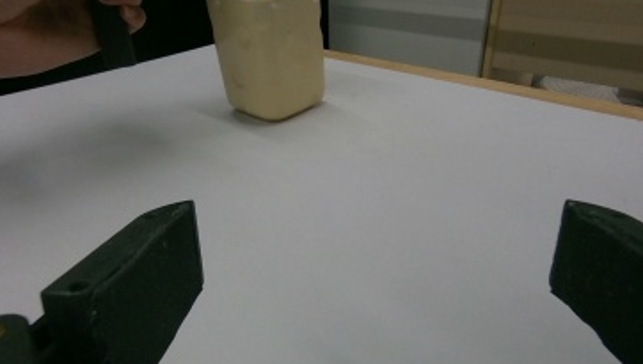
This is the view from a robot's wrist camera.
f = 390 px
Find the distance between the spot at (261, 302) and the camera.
about 18.8 centimeters
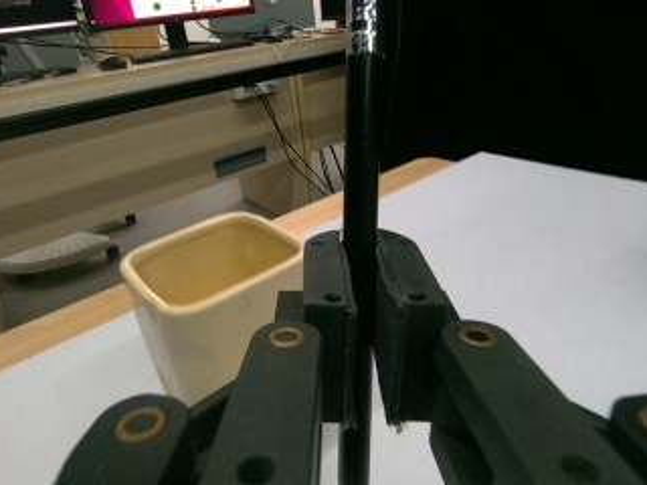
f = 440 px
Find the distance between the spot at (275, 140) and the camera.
about 166.4 centimeters
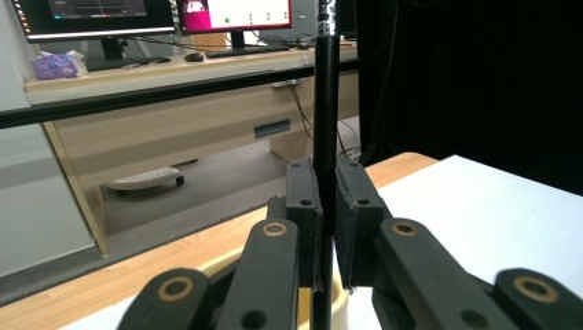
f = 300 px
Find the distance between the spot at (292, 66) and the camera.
about 122.6 centimeters
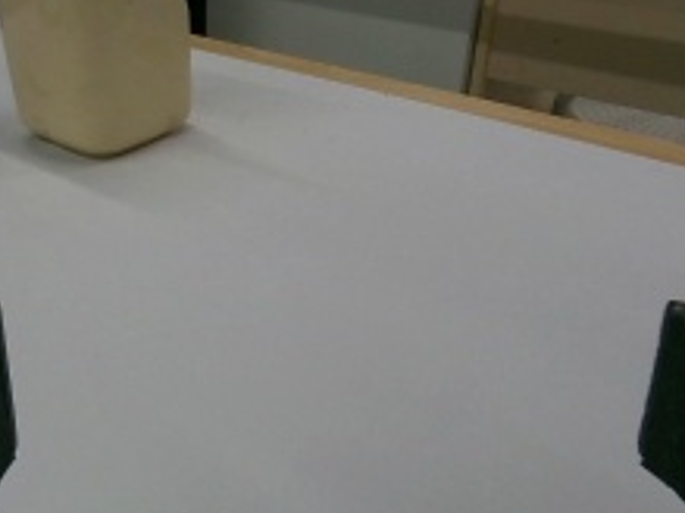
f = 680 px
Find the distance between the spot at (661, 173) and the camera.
about 38.2 centimeters
